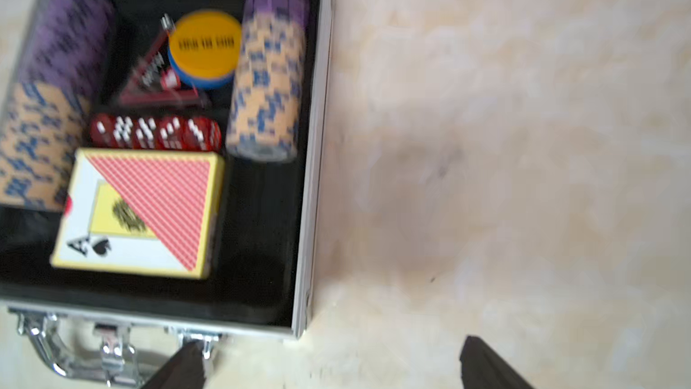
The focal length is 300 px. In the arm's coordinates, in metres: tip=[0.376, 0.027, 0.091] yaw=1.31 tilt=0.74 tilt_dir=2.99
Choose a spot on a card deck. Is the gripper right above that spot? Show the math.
Card deck: pixel (145, 209)
Spot straight below the gripper: (338, 330)
Error right in the picture ≈ -0.109 m
Error up in the picture ≈ 0.060 m
Picture right, in the arm's axes = (cos(yaw), sin(yaw)) = (cos(1.31), sin(1.31)) = (0.258, 0.966)
Picture up, in the arm's axes = (-sin(yaw), cos(yaw)) = (-0.966, 0.258)
Move = error right × picture right + error up × picture up = -0.109 × (0.258, 0.966) + 0.060 × (-0.966, 0.258) = (-0.086, -0.090) m
New position = tip + move = (0.376, 0.027) + (-0.086, -0.090) = (0.290, -0.063) m
Length of the move = √((-0.086)² + (-0.090)²) = 0.124 m
Lined up (within 0.02 m)? 0.124 ≥ 0.02, so no
